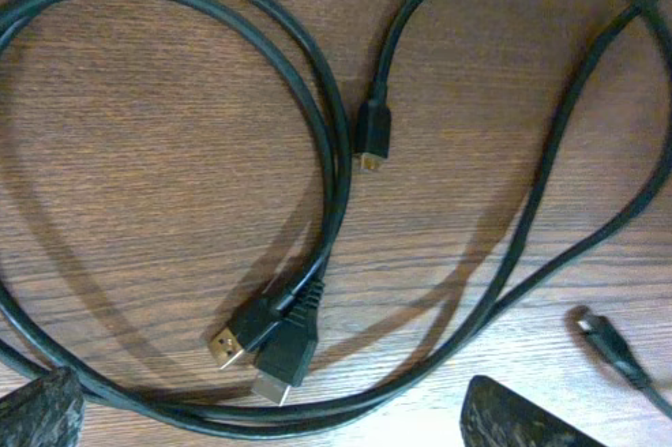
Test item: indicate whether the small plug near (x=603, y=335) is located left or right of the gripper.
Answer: Right.
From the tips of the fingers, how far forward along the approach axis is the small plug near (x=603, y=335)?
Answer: 10.7 centimetres.
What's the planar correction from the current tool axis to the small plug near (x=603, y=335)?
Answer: 16.2 centimetres right, 6.8 centimetres down.
